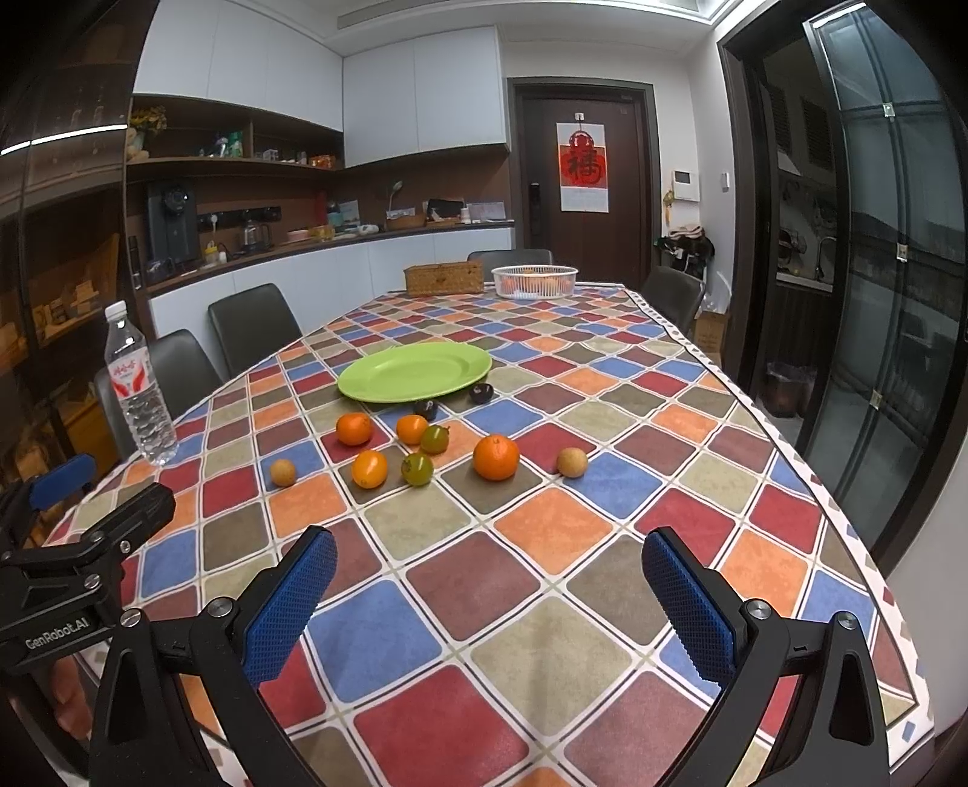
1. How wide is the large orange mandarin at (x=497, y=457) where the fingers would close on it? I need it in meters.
0.039 m
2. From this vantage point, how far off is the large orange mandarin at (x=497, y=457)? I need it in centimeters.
29.8 cm
